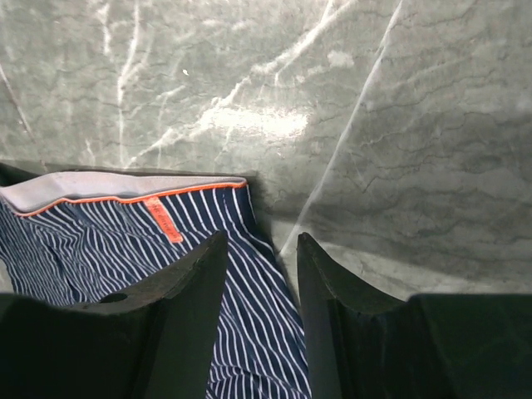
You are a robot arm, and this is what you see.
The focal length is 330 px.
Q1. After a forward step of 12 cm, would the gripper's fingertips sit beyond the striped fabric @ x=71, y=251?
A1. Yes

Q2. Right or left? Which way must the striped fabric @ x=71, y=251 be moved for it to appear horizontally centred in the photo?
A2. Right

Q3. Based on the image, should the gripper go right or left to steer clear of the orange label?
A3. Right

